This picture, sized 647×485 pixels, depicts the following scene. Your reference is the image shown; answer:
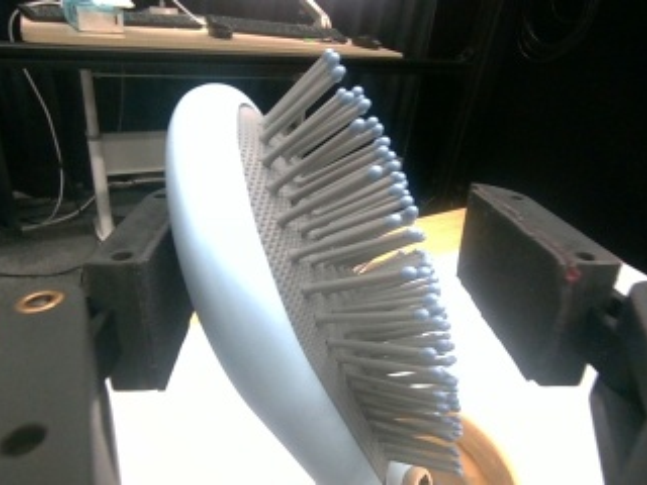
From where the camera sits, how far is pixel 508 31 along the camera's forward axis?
133.1 centimetres

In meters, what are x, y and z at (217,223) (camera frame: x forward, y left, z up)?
(0.079, 0.019, 0.003)

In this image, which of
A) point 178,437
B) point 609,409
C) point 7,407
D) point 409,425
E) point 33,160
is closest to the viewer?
point 7,407

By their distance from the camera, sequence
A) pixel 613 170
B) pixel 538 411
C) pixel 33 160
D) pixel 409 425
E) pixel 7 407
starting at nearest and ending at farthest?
pixel 7 407, pixel 409 425, pixel 538 411, pixel 613 170, pixel 33 160

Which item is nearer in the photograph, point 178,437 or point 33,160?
point 178,437

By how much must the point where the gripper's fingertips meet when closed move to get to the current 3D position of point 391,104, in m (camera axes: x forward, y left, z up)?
(1.826, -0.294, 0.604)

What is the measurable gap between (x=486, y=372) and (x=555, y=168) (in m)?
1.195

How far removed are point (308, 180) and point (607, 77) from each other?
1.372 metres

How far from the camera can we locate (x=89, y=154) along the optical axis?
139.6cm

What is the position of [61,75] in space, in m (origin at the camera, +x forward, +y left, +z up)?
(1.279, 0.781, 0.497)

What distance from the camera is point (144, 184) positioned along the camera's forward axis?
1924 mm

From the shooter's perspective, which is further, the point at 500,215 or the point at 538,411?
the point at 538,411

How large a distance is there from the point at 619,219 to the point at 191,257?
54.30 inches

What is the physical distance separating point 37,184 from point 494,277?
1.833 m

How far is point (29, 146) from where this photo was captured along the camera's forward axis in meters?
1.351

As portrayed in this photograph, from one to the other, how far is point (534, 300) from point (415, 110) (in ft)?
4.661

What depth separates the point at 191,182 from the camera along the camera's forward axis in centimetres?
8.2

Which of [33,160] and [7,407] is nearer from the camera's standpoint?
[7,407]

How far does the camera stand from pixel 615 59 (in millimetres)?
1147

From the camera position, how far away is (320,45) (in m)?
1.270

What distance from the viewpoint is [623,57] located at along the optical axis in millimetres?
1127

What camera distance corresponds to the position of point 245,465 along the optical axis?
0.245 metres

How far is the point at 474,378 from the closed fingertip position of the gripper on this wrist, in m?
0.263

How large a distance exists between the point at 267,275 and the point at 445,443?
59 mm

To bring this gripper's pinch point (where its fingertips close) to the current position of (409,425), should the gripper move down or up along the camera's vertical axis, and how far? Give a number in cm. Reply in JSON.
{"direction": "down", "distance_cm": 4.5}

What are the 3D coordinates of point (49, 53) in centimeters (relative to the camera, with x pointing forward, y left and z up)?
(77.9, 49.8, 34.4)

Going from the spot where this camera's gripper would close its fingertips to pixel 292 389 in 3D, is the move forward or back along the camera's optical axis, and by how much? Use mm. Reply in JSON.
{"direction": "back", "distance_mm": 29}
